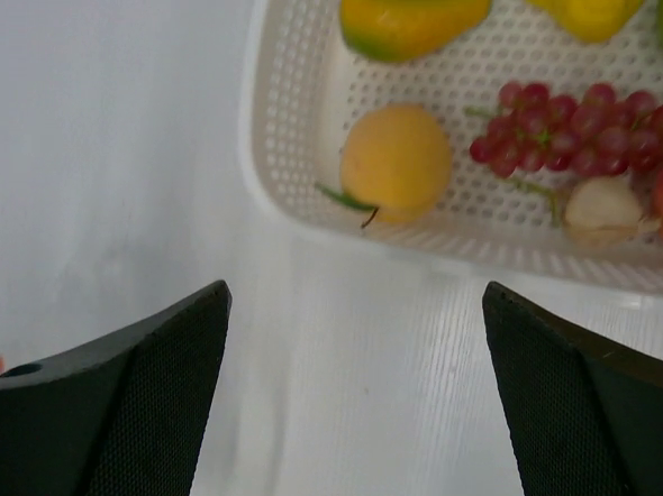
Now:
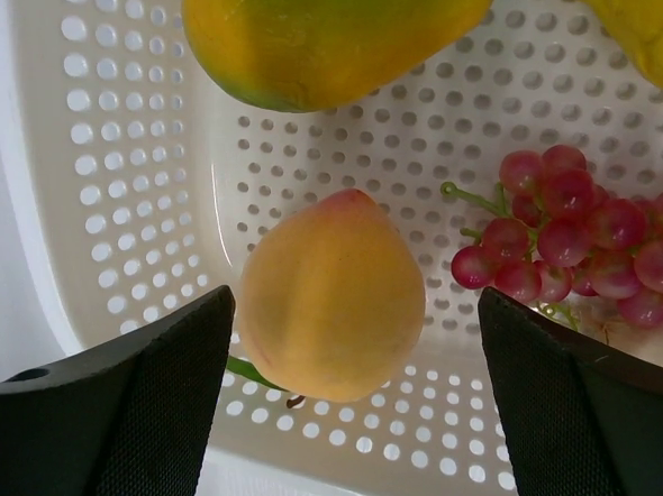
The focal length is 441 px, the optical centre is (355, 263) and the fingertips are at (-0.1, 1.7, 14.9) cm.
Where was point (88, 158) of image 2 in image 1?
[279, 59]
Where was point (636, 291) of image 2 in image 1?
[578, 147]
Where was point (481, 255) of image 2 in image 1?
[486, 141]
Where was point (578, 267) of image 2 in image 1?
[546, 148]
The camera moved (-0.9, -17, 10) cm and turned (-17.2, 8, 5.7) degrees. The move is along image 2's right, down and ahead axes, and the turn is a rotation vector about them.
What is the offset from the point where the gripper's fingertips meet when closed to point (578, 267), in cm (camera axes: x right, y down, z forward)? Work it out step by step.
Match in image 1: (546, 148)
Lens distortion: small
Corrected for the turn = (546, 148) rotated by (17.2, -8, -5.7) degrees = (477, -18)
Disparity in y = -18 - 267 = -285 px
Pixels from centre = -18 - 263 = -281 px
Depth = (focal length · move down - pixels from centre · move ahead) / disparity = (441 · (-17) - (-281) · 10) / (-285) = (-7497 - (-2810)) / (-285) = -4687 / (-285) = 16.4 cm
Right of the camera = (x - centre x) · depth / focal length = (578 - 355) · 16.4 / 441 = 8.3 cm
Down from the camera = (y - centre y) · depth / focal length = (267 - 263) · 16.4 / 441 = 0.1 cm
Offset = (right, down, depth) - fingertips = (8.3, 0.1, 16.4) - (-0.1, 1.7, 14.9) = (8.4, -1.6, 1.5) cm
Between the fingers? no
